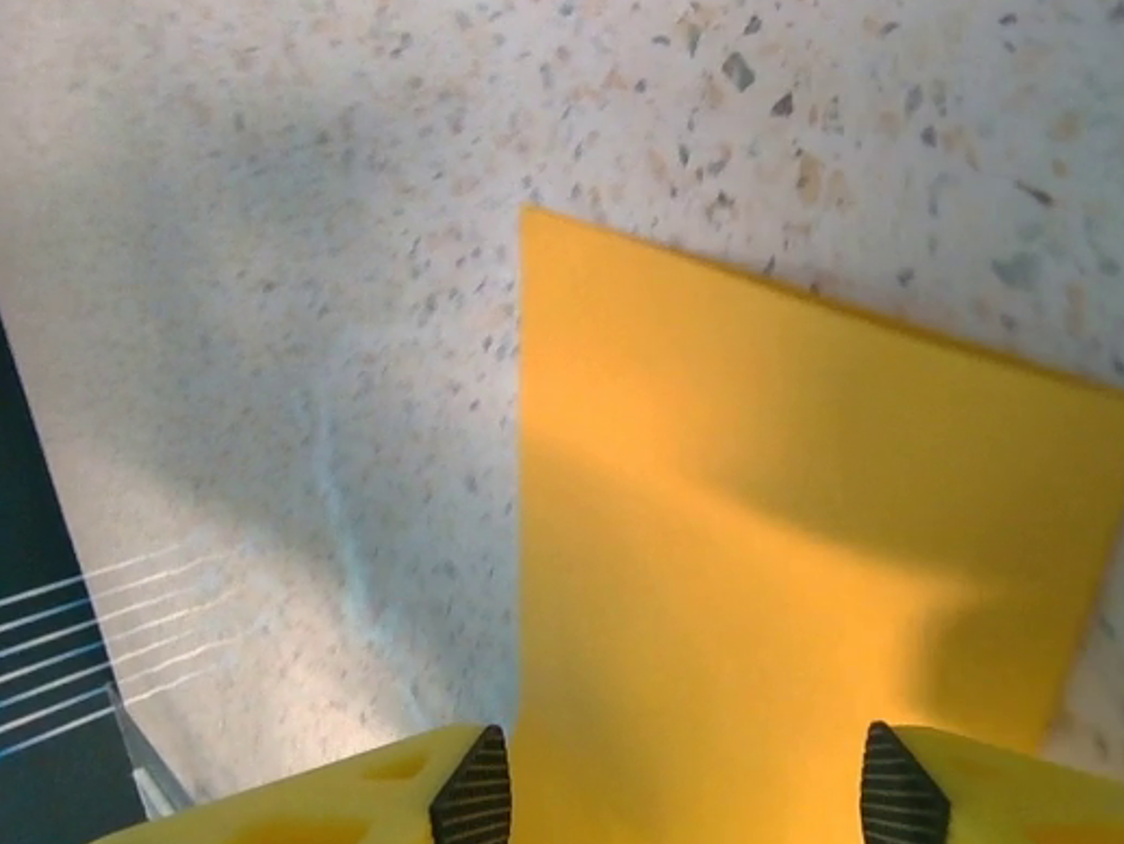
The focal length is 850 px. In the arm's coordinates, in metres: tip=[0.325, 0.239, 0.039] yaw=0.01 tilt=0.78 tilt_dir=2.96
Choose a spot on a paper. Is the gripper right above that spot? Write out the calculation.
Paper: pixel (801, 552)
Where the gripper would land: (833, 661)
Offset right in the image ≈ -0.006 m
Offset up in the image ≈ 0.014 m
Image right, in the arm's axes = (cos(yaw), sin(yaw)) = (cos(0.01), sin(0.01)) = (1.000, 0.010)
Image up, in the arm's axes = (-sin(yaw), cos(yaw)) = (-0.010, 1.000)
Move = offset right × image right + offset up × image up = -0.006 × (1.000, 0.010) + 0.014 × (-0.010, 1.000) = (-0.006, 0.014) m
Target = tip + move = (0.325, 0.239) + (-0.006, 0.014) = (0.319, 0.253) m
Length of the move = √((-0.006)² + 0.014²) = 0.015 m
Lined up (within 0.02 m)? 0.015 < 0.02, so yes
